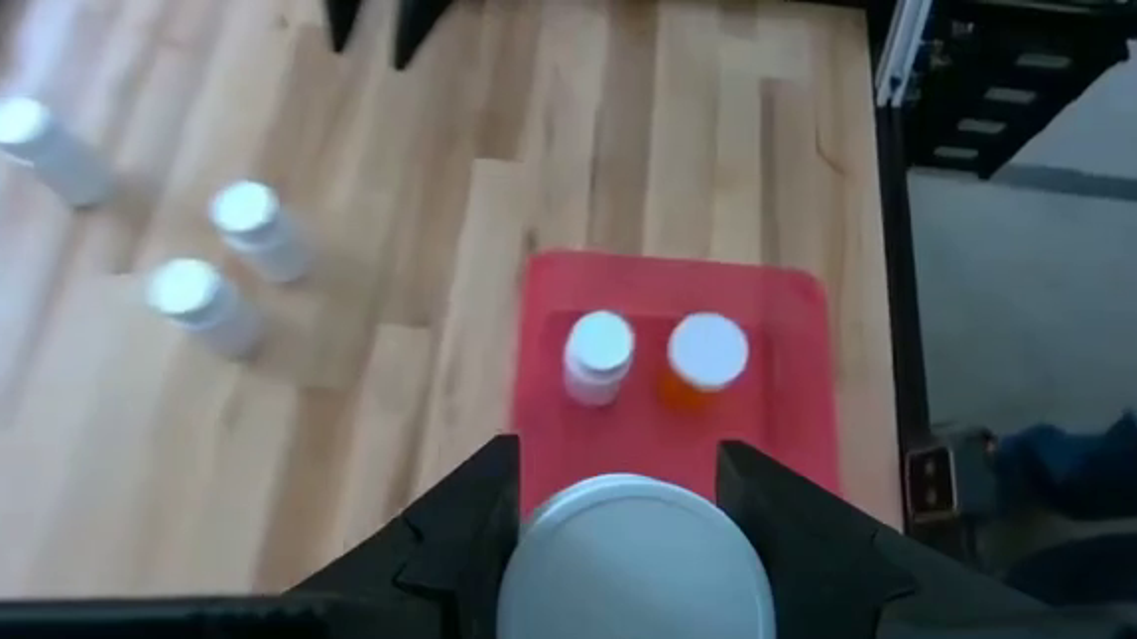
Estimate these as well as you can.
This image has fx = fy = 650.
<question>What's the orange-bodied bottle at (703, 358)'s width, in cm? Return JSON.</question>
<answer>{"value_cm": 4.5}</answer>
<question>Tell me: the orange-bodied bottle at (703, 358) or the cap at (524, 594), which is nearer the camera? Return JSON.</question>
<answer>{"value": "cap"}</answer>
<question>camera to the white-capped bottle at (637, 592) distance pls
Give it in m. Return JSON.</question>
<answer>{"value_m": 0.079}</answer>
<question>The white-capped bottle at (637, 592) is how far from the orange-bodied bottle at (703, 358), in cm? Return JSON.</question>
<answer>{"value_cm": 30.0}</answer>
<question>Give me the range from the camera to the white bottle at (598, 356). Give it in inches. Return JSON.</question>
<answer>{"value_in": 14.4}</answer>
